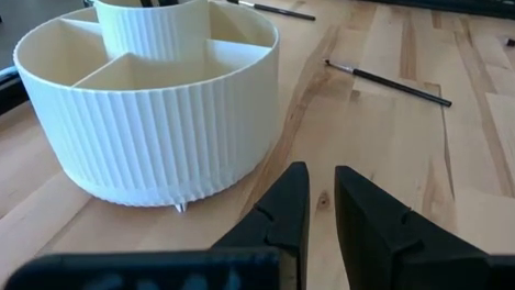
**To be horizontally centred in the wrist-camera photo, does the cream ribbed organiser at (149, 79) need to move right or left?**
right

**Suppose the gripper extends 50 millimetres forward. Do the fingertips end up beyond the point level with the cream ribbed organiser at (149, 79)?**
no

